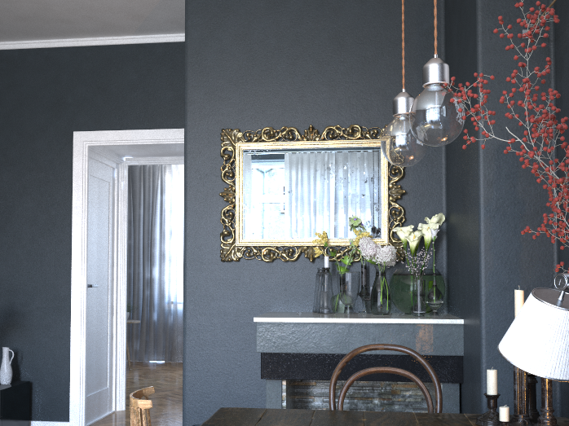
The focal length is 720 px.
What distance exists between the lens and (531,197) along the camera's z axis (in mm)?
2942

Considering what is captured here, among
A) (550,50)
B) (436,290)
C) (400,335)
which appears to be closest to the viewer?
(550,50)

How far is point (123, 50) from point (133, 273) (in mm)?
5034

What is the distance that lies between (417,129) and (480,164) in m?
1.62

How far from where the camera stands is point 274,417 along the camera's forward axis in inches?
88.5

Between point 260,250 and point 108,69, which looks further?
point 108,69

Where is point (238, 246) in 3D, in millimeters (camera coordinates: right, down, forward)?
(-264, 192, 4124)

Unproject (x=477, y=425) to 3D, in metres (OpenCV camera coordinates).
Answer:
(0.57, 0.63, 2.15)

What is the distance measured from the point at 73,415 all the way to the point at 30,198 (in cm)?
168

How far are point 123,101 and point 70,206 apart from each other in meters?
0.90

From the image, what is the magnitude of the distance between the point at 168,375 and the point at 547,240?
20.9 feet

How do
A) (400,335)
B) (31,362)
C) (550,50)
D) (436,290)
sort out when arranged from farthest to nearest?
1. (31,362)
2. (436,290)
3. (400,335)
4. (550,50)

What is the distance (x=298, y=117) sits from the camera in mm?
4191

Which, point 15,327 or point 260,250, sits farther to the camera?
point 15,327

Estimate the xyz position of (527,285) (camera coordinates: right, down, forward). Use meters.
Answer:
(0.97, 0.29, 2.91)

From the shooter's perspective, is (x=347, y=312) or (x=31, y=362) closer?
(x=347, y=312)

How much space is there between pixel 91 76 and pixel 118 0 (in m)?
0.90

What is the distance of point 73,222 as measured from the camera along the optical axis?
17.8 ft

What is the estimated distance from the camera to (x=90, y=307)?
5718mm

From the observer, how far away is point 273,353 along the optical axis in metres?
3.50

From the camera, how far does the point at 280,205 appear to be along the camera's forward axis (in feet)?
13.6

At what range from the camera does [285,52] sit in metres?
4.24

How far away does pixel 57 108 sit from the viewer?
555 centimetres
